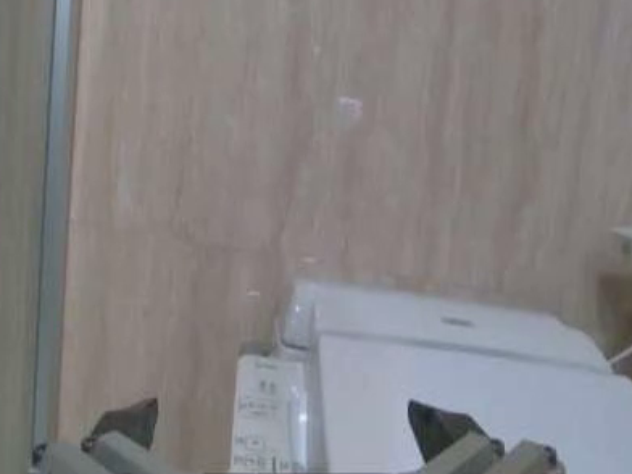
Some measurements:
<question>camera to the surface at (91, 107) distance pls
Report lengths in centimetres. A rough figure will do.</question>
<answer>86 cm</answer>
<question>camera to the surface at (178, 89) distance pls
Report lengths in centimetres. A rough figure will do.</question>
<answer>87 cm</answer>
<question>camera to the surface at (150, 45) distance pls
Report lengths in centimetres. A rough figure will do.</question>
<answer>86 cm</answer>
